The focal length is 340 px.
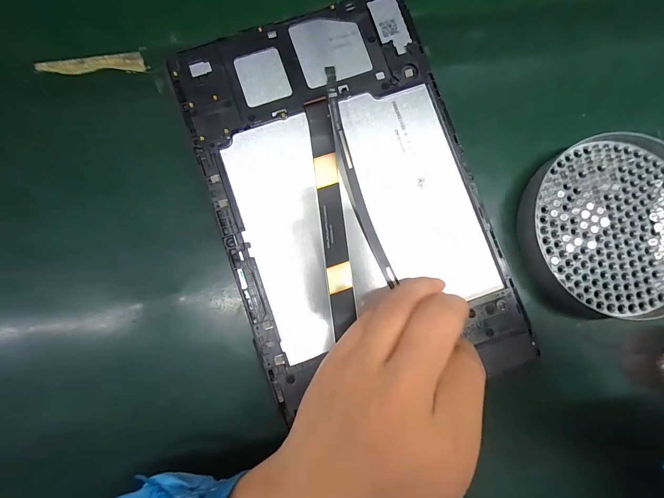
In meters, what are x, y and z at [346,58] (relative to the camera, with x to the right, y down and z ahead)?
(0.009, -0.116, 0.204)

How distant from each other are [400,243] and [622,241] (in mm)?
144

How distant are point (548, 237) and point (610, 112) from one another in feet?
0.353

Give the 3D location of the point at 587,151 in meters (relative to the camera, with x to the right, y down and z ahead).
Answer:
(0.166, -0.064, 0.219)

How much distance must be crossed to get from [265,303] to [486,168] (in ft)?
0.569

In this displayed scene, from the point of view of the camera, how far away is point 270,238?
19.8cm

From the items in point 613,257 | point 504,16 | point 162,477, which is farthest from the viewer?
point 504,16

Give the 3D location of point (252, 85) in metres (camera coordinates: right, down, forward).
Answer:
(-0.047, -0.097, 0.200)

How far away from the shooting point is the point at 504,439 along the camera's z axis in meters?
0.232

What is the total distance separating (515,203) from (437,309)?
0.127 m

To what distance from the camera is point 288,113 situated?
19.9cm

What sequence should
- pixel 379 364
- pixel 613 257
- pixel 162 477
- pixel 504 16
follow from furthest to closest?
pixel 504 16, pixel 613 257, pixel 162 477, pixel 379 364

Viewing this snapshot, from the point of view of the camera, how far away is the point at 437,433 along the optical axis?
12.2cm

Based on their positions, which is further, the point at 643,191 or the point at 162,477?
the point at 643,191

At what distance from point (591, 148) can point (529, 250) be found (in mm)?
81

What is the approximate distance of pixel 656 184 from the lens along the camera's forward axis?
216 mm

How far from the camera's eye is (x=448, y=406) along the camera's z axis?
0.418ft

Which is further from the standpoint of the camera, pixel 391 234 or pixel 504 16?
pixel 504 16

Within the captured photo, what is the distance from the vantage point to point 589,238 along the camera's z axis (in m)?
0.212

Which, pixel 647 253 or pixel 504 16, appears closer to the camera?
pixel 647 253

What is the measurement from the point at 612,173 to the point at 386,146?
0.150 metres

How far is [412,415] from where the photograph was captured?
12.5cm

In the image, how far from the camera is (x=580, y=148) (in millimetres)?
219
